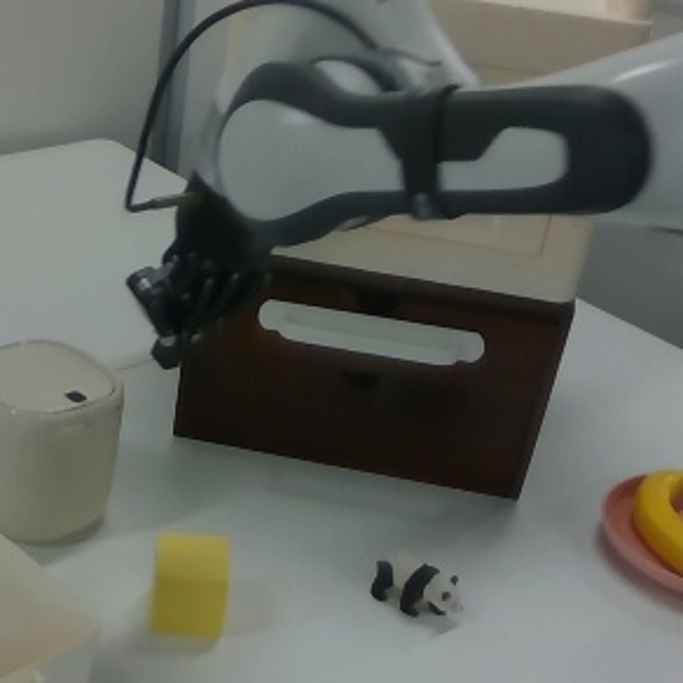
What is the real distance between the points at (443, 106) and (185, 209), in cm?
29.3
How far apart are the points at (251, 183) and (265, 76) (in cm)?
6.0
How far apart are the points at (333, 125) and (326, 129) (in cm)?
0.5
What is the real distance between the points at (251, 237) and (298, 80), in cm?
19.9
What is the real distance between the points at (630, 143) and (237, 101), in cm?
22.9
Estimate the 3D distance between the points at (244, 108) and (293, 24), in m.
0.099
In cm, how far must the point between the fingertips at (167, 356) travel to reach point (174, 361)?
1.3
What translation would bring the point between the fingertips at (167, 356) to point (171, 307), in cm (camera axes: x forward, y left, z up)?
-3.8, -0.3, 3.3
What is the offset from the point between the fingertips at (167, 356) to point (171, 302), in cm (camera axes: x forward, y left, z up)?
-4.2, -0.3, 3.6
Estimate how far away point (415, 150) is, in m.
0.736
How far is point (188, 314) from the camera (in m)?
1.046
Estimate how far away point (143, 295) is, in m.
1.009
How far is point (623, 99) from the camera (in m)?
0.673
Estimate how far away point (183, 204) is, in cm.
99.4
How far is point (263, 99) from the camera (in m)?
0.788
